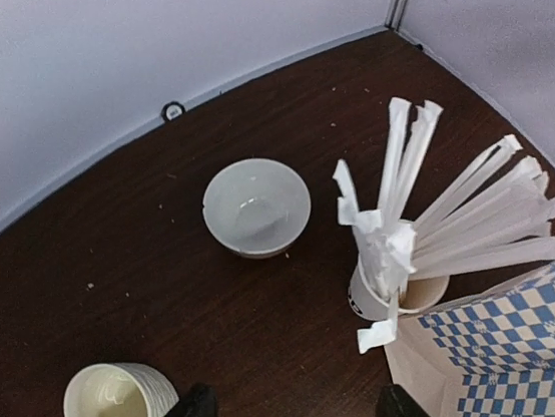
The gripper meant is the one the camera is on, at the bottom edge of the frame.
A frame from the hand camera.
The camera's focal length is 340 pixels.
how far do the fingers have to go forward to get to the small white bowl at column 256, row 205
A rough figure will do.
32 centimetres

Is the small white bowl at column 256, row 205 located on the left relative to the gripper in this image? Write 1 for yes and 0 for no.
1

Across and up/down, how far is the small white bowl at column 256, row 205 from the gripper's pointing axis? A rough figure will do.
5 centimetres left and 6 centimetres down

